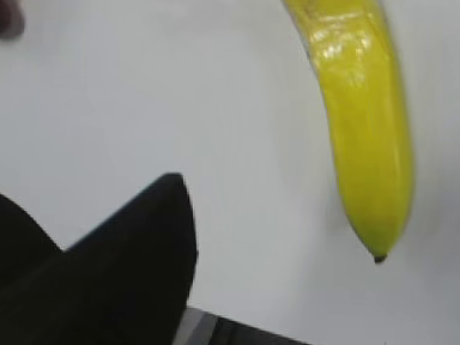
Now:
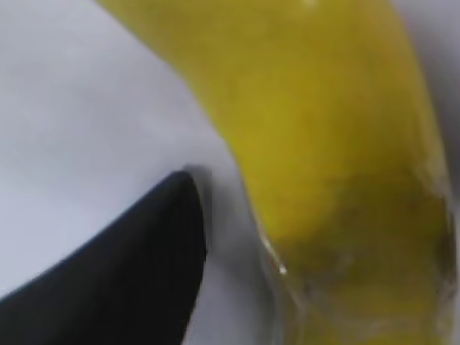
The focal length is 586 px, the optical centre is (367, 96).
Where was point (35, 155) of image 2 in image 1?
[187, 37]
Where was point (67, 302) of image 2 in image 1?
on the gripper
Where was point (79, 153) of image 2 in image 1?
[207, 29]
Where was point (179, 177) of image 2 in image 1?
on the gripper
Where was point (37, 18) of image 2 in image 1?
out of view
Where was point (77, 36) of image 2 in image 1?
out of view
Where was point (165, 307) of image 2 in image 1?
on the gripper
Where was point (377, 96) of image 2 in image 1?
out of view
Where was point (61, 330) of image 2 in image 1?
on the gripper
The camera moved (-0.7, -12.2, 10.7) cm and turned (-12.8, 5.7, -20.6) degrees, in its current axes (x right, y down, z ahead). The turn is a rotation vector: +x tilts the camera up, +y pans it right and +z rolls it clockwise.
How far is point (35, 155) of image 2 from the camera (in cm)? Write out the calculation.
In image 1: (187, 37)
Lens distortion: small
Corrected for the turn = (187, 37) rotated by (12.8, -5.7, 20.6) degrees = (169, -181)
Disparity in y = -181 - 155 = -336 px
Pixels from centre = -181 - 96 = -277 px
Depth = (focal length * move down - pixels from centre * move ahead) / disparity = (586 * (-12.2) - (-277) * 10.7) / (-336) = (-7149.2 - (-2963.9)) / (-336) = -4185.3 / (-336) = 12.5 cm
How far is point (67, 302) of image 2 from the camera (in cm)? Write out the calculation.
In image 1: it moves with the camera, so can't triangulate
Depth by eye: about 7.5 cm
